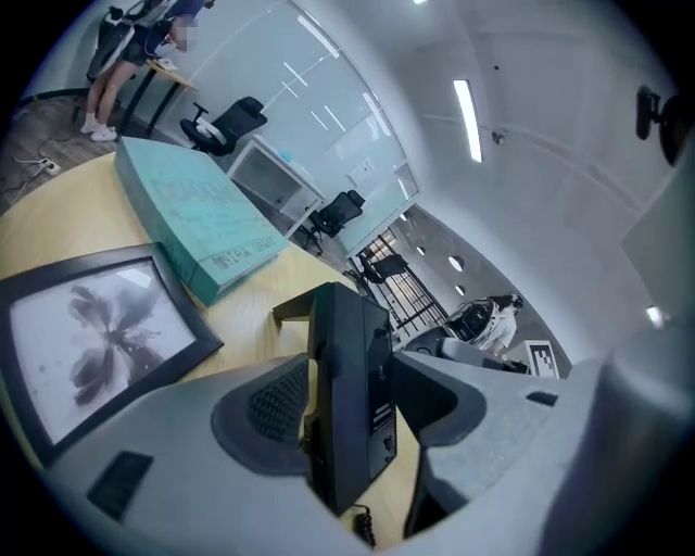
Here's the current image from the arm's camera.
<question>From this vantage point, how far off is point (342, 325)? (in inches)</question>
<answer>5.2 in.</answer>
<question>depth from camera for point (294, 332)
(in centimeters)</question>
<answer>Looks like 20.2 cm.</answer>
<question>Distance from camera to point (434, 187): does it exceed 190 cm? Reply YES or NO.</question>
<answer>YES</answer>
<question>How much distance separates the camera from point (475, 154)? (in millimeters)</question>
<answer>The camera is 1745 mm from point (475, 154).</answer>
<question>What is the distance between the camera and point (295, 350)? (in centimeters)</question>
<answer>I'd say 18.5 cm.</answer>
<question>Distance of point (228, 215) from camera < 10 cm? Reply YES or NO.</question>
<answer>NO</answer>
